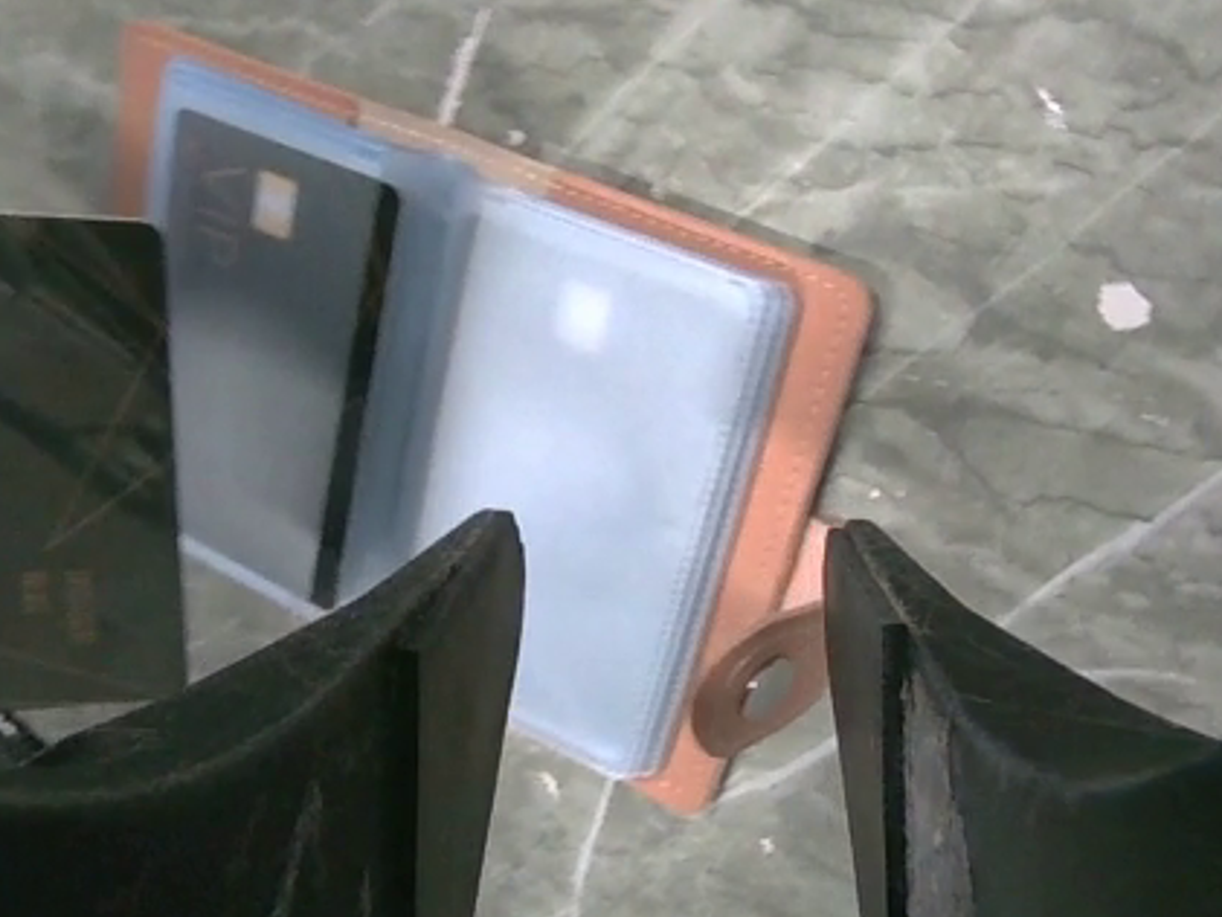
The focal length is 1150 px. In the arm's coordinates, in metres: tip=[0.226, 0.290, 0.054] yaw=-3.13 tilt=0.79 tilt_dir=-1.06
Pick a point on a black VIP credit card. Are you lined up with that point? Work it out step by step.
Black VIP credit card: pixel (1, 338)
Where the gripper would land, going straight down: (797, 464)
Gap right in the picture ~ -0.090 m
Gap up in the picture ~ 0.023 m
Picture right, in the arm's axes = (cos(yaw), sin(yaw)) = (cos(-3.13), sin(-3.13)) = (-1.000, -0.012)
Picture up, in the arm's axes = (-sin(yaw), cos(yaw)) = (0.012, -1.000)
Move = gap right * picture right + gap up * picture up = -0.090 * (-1.000, -0.012) + 0.023 * (0.012, -1.000) = (0.090, -0.022) m
Goal = tip + move = (0.226, 0.290) + (0.090, -0.022) = (0.316, 0.268) m
Length of the move = sqrt(0.090**2 + (-0.022)**2) = 0.093 m
Lined up (within 0.02 m)? 0.093 >= 0.02, so no
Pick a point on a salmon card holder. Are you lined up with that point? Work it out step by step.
Salmon card holder: pixel (698, 657)
Where the gripper would land, going straight down: (797, 464)
Gap right in the picture ~ -0.016 m
Gap up in the picture ~ -0.036 m
Picture right, in the arm's axes = (cos(yaw), sin(yaw)) = (cos(-3.13), sin(-3.13)) = (-1.000, -0.012)
Picture up, in the arm's axes = (-sin(yaw), cos(yaw)) = (0.012, -1.000)
Move = gap right * picture right + gap up * picture up = -0.016 * (-1.000, -0.012) + (-0.036) * (0.012, -1.000) = (0.016, 0.036) m
Goal = tip + move = (0.226, 0.290) + (0.016, 0.036) = (0.242, 0.326) m
Length of the move = sqrt(0.016**2 + 0.036**2) = 0.039 m
Lined up (within 0.02 m)? 0.039 >= 0.02, so no
